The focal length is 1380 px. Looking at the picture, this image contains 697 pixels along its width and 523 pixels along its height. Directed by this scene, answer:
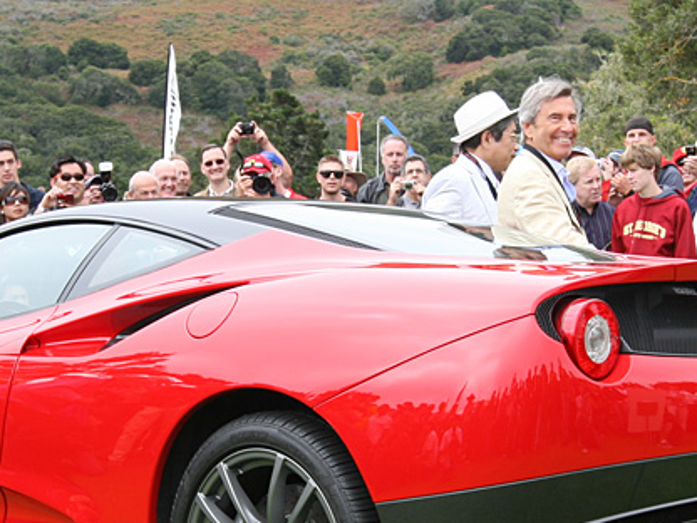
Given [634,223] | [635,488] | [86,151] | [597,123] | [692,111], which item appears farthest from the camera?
[86,151]

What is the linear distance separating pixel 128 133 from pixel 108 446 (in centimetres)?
6899

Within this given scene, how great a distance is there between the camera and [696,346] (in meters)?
3.26

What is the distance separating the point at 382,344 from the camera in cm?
321

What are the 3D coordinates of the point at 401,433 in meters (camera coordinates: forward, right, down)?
(3.11, 0.12, 0.39)

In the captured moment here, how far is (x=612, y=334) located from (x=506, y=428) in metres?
0.33

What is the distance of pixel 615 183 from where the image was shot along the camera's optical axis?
34.2ft

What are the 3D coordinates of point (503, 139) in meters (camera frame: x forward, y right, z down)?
(5.94, 0.66, -0.52)

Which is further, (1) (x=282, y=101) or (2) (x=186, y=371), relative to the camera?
(1) (x=282, y=101)

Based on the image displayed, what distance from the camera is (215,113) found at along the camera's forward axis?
2913 inches

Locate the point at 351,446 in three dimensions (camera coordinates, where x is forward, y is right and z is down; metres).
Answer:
(3.19, 0.01, 0.43)

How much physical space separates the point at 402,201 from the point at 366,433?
7.87 metres

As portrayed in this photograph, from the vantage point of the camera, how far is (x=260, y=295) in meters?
3.57

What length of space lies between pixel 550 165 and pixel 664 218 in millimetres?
3823

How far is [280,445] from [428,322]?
49 cm

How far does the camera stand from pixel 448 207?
587 centimetres

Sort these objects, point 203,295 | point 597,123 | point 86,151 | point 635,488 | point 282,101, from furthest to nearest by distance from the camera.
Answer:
point 86,151
point 282,101
point 597,123
point 203,295
point 635,488

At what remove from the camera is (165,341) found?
3.71 m

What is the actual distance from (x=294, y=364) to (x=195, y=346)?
15.1 inches

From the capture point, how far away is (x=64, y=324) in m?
4.03

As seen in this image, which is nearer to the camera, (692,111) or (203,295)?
(203,295)

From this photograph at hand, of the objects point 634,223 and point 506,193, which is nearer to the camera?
point 506,193

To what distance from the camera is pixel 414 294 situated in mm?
3273
